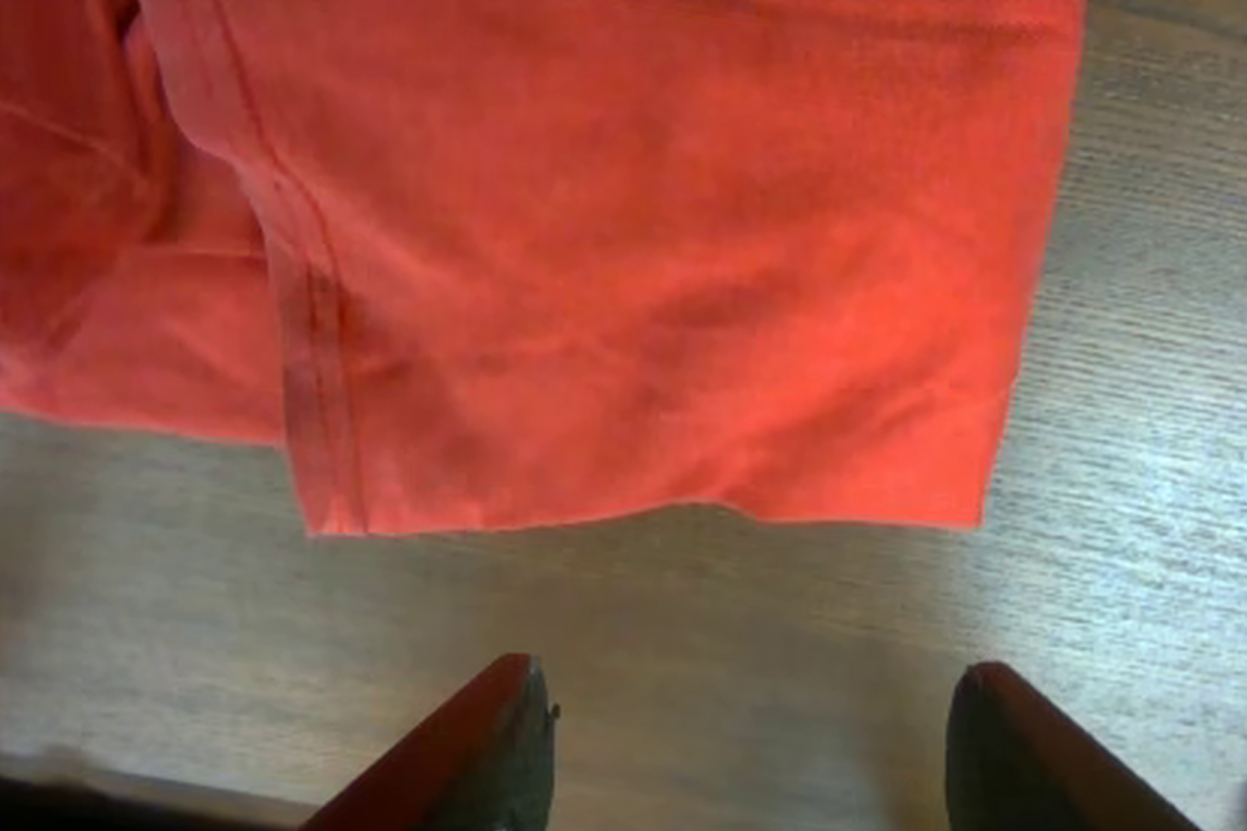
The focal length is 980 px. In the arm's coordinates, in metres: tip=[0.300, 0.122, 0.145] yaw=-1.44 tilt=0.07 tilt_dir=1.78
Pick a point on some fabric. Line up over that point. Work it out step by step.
Fabric: pixel (459, 146)
Going straight down, the gripper lands at: (791, 254)
Offset right in the image: about -0.069 m
Offset up in the image: about 0.024 m
Image right, in the arm's axes = (cos(yaw), sin(yaw)) = (cos(-1.44), sin(-1.44)) = (0.130, -0.991)
Image up, in the arm's axes = (-sin(yaw), cos(yaw)) = (0.991, 0.130)
Move = offset right * image right + offset up * image up = -0.069 * (0.130, -0.991) + 0.024 * (0.991, 0.130) = (0.015, 0.071) m
New position = tip + move = (0.300, 0.122) + (0.015, 0.071) = (0.315, 0.193) m
Length of the move = sqrt(0.015^2 + 0.071^2) = 0.073 m
Already lined up (within 0.02 m)? 0.073 >= 0.02, so no
